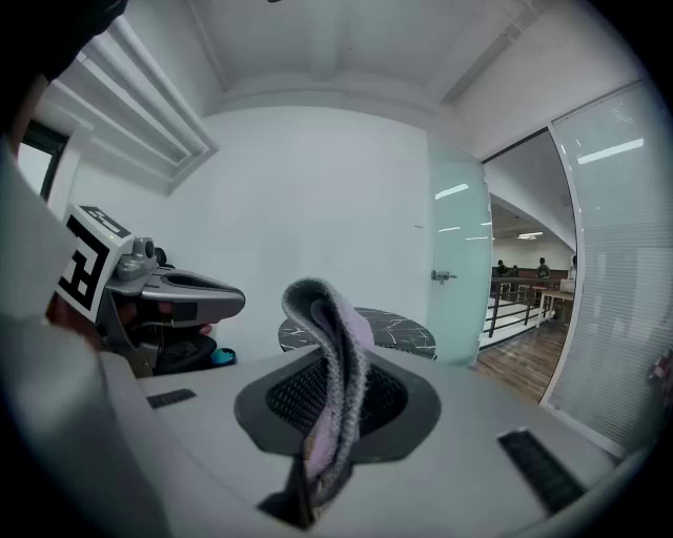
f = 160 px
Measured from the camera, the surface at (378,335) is 0.73 m away.
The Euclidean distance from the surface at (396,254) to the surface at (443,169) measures 1.04 m.
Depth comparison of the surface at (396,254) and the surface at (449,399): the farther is the surface at (396,254).
